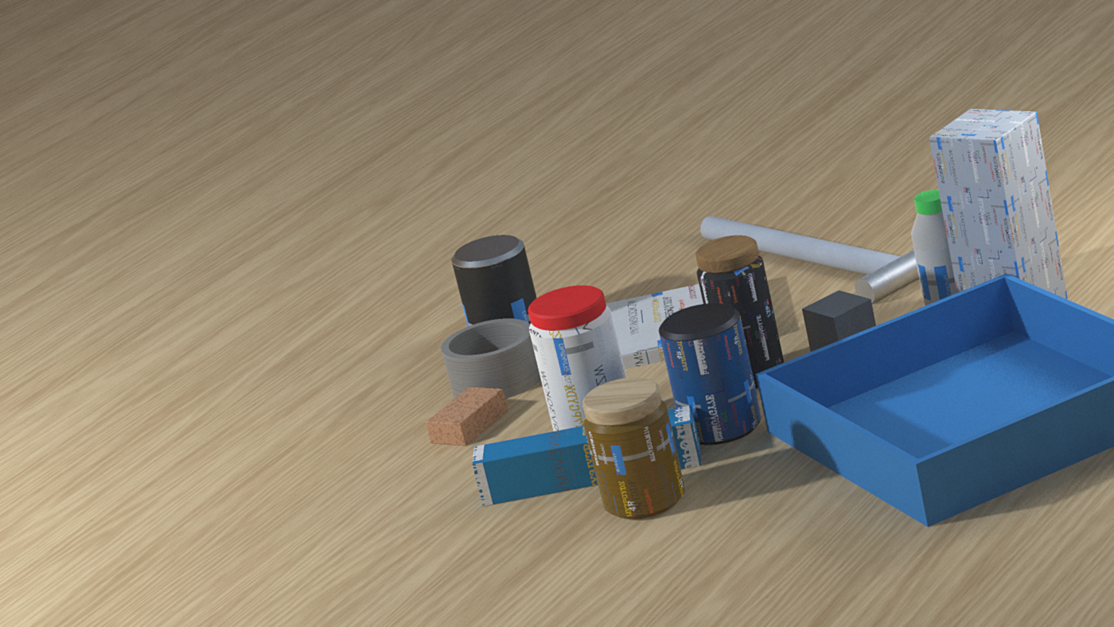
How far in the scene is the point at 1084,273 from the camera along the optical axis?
2.761m

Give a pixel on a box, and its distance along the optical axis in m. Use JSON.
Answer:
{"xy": [466, 416], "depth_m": 2.707}

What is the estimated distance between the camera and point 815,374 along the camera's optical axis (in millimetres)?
2584

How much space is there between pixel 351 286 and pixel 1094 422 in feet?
3.390

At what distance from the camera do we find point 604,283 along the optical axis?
9.883ft

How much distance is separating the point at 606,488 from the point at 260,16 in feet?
6.636

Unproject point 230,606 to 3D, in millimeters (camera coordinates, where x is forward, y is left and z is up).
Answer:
(2497, 283, -254)

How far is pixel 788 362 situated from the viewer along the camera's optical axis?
8.443 ft

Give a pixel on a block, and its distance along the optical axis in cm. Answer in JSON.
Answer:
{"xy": [837, 318], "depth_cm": 267.6}

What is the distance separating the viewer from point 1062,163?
3044 mm

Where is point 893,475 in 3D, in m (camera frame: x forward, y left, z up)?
(2.374, -0.278, -0.133)

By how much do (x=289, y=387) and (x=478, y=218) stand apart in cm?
43.5

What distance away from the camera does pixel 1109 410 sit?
239.9 centimetres

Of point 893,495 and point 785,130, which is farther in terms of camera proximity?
point 785,130

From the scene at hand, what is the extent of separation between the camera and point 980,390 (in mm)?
2562

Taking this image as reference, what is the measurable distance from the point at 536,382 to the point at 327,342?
1.043 ft

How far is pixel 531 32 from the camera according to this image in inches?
155.34

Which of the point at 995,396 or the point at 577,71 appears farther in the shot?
the point at 577,71

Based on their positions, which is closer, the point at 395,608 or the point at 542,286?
the point at 395,608
